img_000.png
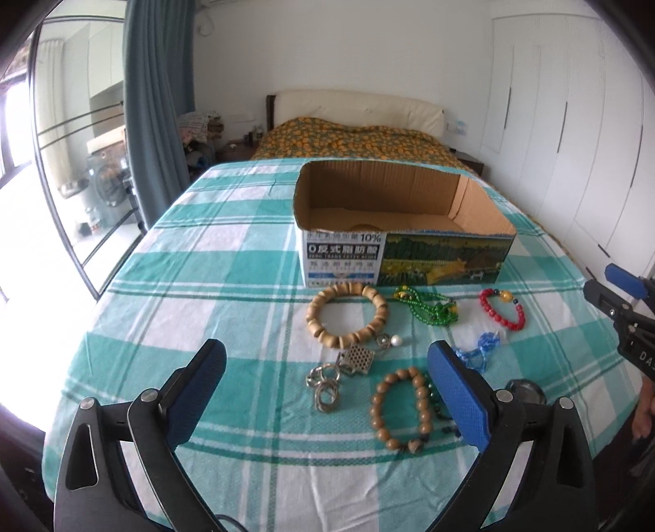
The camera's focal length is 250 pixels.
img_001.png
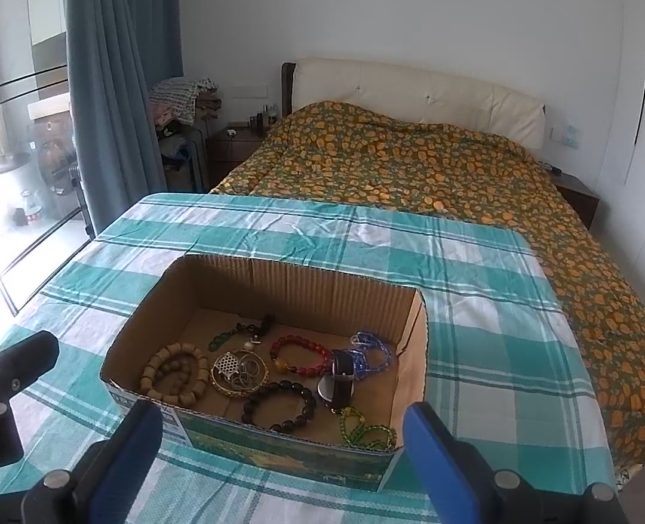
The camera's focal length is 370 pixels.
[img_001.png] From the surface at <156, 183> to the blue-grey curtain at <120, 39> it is 0.88 m.
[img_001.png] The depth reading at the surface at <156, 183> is 1.93 m.
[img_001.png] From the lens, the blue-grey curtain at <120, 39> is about 1.43 m away.
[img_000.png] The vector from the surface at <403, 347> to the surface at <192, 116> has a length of 2.58 m.
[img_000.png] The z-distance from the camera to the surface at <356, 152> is 1.81 m.
